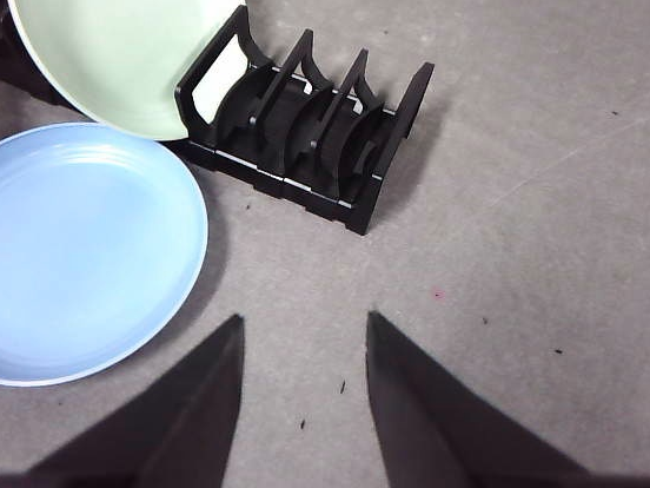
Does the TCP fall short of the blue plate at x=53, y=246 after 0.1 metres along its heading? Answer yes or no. Yes.
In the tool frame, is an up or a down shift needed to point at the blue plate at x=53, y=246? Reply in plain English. In the gripper frame, the vertical direction toward the blue plate at x=53, y=246 is down.
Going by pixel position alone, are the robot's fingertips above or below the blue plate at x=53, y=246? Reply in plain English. The robot's fingertips appear below the blue plate at x=53, y=246 in the picture.
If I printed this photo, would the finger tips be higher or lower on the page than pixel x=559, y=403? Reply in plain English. In the photo, the finger tips appear higher than pixel x=559, y=403.
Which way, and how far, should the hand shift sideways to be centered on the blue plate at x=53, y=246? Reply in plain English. Measured sideways from the fingers, the position of the blue plate at x=53, y=246 is 18.1 centimetres to the left.
